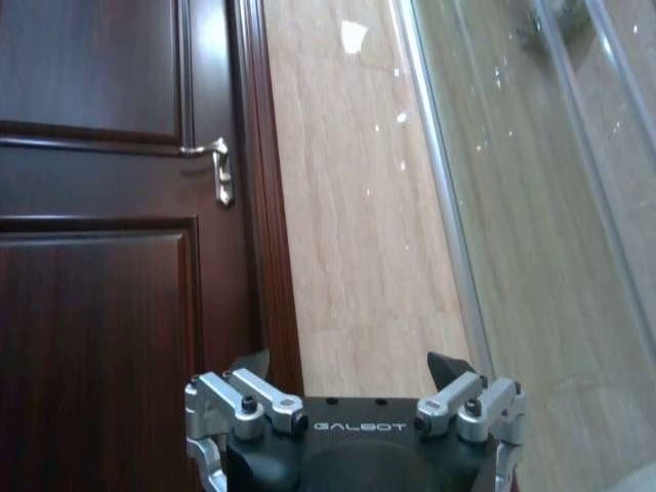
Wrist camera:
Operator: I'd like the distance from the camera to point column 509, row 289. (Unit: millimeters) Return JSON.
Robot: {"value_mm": 829}
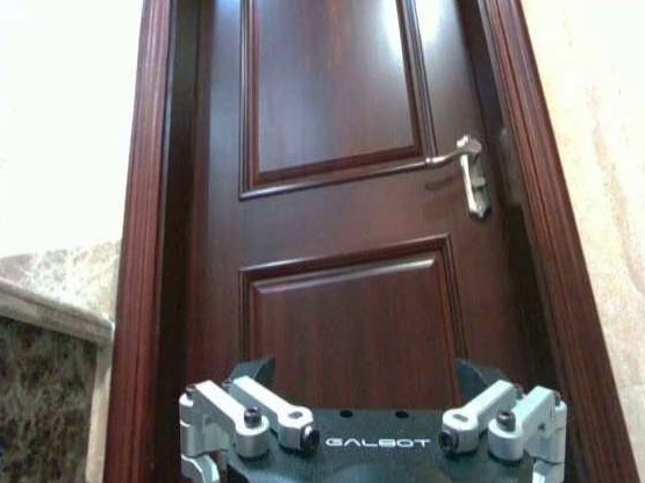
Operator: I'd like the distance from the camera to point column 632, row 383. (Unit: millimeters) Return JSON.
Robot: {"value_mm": 544}
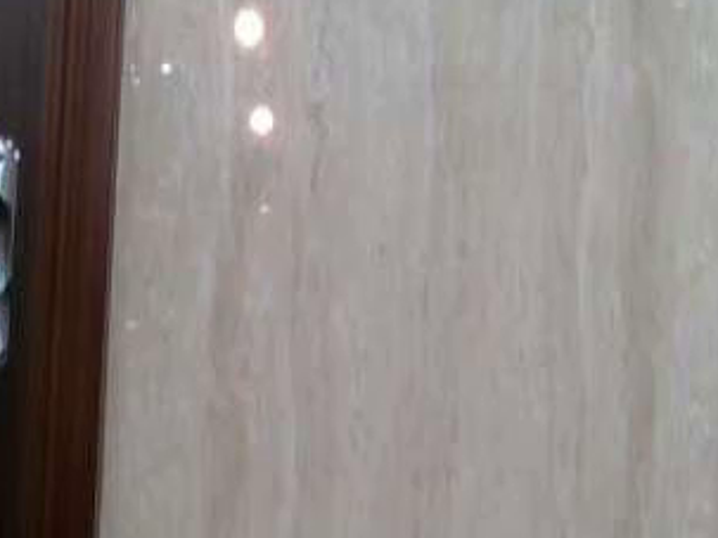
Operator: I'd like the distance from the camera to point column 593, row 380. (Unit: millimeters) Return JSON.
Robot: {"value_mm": 607}
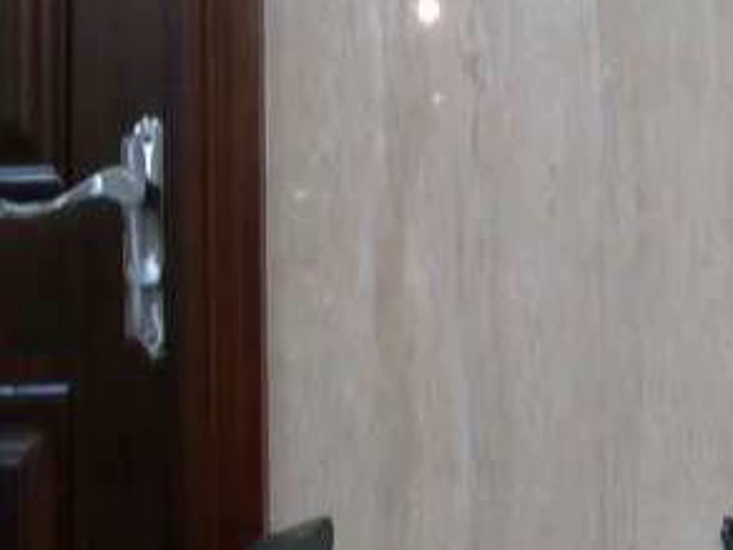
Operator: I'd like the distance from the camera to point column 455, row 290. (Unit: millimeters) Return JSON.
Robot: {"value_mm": 579}
